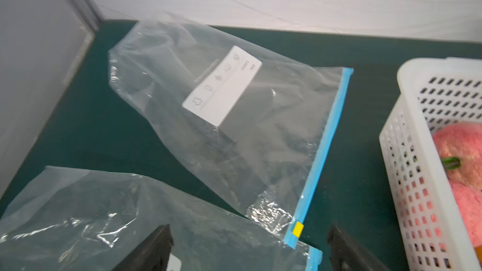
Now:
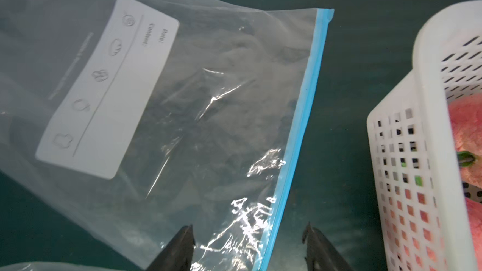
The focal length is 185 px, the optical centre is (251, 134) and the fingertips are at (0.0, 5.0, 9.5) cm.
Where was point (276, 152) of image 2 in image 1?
[315, 140]
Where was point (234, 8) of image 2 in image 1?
[292, 63]
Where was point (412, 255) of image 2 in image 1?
[421, 224]
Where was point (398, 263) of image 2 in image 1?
[411, 234]
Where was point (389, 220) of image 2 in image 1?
[400, 201]
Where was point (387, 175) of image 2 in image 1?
[396, 166]
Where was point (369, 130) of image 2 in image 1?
[381, 142]
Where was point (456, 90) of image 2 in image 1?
[441, 123]
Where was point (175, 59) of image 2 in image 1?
[257, 79]
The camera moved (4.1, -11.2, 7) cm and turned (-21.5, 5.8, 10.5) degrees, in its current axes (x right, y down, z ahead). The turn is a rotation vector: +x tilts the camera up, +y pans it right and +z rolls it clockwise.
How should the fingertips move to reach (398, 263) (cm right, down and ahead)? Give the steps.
In image 1: (411, 234)
Lens distortion: small
Without the rotation = (411, 234) rotated by (21.5, -5.8, -10.5) degrees = (376, 129)
Parallax in y = 129 − 263 = -134 px
Pixels from centre = 129 − 134 = -5 px
Depth = (focal length × move down − pixels from centre × move ahead) ÷ parallax = (185 × (-11.2) − (-5) × 7) ÷ (-134) = (-2072 − (-35)) ÷ (-134) = -2037 ÷ (-134) = 15.2 cm
Right of the camera ≈ 12.2 cm
Down from the camera ≈ 10.0 cm
Offset = (right, down, depth) − fingertips = (12.2, 10.0, 15.2) − (0.0, 5.0, 9.5) = (12.2, 5.0, 5.7) cm
Is that point where the fingertips would close? no
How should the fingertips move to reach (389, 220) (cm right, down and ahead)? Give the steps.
In image 1: (400, 201)
Lens distortion: small
Without the rotation = (400, 201) rotated by (21.5, -5.8, -10.5) degrees = (370, 104)
Parallax in y = 104 − 220 = -116 px
Pixels from centre = 104 − 134 = -30 px
Depth = (focal length × move down − pixels from centre × move ahead) ÷ parallax = (185 × (-11.2) − (-30) × 7) ÷ (-116) = (-2072 − (-210)) ÷ (-116) = -1862 ÷ (-116) = 16.1 cm
Right of the camera ≈ 12.1 cm
Down from the camera ≈ 7.0 cm
Offset = (right, down, depth) − fingertips = (12.1, 7.0, 16.1) − (0.0, 5.0, 9.5) = (12.1, 2.0, 6.6) cm
Is that point where the fingertips would close? no
